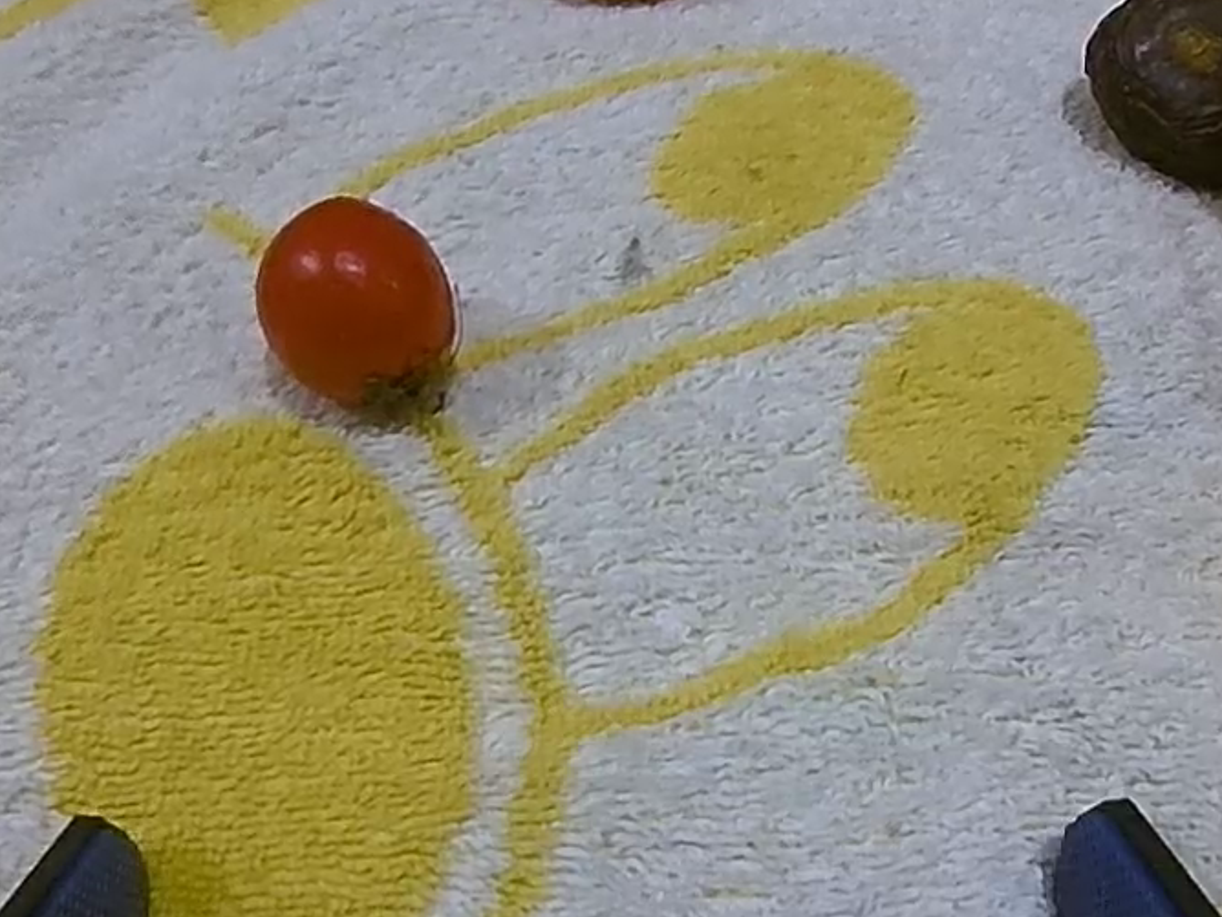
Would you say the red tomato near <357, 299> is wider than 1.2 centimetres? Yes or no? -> Yes.
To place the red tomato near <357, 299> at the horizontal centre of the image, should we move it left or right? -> Right.
